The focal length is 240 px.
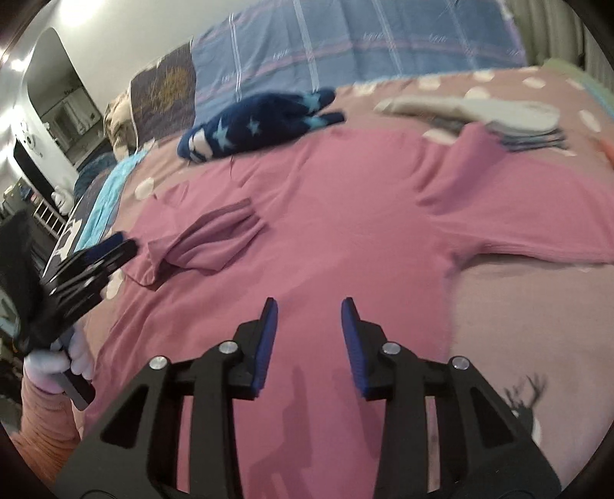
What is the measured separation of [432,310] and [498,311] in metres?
0.06

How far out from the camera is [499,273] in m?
0.14

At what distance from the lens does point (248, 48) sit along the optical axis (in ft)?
2.25

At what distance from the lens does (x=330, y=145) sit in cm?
30.3

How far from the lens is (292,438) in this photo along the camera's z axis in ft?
0.39

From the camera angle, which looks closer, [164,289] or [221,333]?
[221,333]

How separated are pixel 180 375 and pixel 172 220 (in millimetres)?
320

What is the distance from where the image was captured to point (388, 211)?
201 mm

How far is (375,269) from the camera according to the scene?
0.17 m

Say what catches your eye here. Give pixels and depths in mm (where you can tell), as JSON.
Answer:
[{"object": "pink shirt", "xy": [345, 238], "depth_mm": 203}, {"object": "bed", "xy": [510, 307]}, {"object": "plaid pillow", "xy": [365, 42]}]

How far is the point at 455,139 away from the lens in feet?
0.74

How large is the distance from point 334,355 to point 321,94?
0.41 meters

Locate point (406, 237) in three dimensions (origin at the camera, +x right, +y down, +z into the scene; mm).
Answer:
(82, -5, 178)

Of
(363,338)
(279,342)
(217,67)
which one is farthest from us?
(217,67)

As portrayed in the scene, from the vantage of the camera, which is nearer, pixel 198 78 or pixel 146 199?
pixel 146 199

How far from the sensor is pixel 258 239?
0.793 feet

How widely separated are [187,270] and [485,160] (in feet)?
1.10

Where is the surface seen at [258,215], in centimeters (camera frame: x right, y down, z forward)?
(-5.3, -3.2, 26.1)
